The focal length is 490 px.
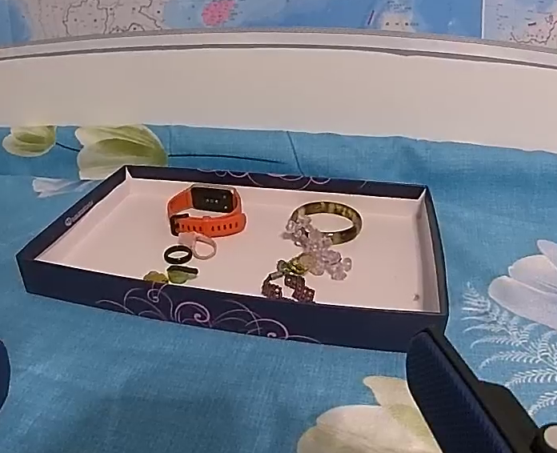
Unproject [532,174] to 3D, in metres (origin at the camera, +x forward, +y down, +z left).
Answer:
(0.472, -0.051, -0.273)

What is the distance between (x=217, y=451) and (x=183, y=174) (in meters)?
0.301

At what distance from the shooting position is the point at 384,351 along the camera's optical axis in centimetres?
28.9

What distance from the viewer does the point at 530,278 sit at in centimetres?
34.8

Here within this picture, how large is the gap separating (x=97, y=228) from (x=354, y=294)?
0.760 feet

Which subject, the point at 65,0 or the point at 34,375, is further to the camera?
the point at 65,0

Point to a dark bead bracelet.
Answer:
(290, 280)

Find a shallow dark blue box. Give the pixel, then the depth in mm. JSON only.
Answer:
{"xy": [122, 288], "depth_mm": 307}

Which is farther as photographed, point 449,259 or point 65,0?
point 65,0

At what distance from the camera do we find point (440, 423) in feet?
0.304

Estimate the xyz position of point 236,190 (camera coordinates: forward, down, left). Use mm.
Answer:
(440, -33, 38)

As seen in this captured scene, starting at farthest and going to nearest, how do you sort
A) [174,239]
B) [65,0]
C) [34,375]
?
1. [65,0]
2. [174,239]
3. [34,375]

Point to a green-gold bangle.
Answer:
(325,222)

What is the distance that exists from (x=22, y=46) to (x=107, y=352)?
0.457 m

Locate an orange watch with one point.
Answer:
(206, 210)

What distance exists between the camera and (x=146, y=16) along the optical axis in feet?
1.627

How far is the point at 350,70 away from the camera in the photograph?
48.7cm

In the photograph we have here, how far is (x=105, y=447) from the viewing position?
0.721 feet

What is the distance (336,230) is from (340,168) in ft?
0.352

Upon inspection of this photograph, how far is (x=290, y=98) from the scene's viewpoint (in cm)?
51.3

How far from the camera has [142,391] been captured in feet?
0.844

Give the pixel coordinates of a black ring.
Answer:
(178, 254)
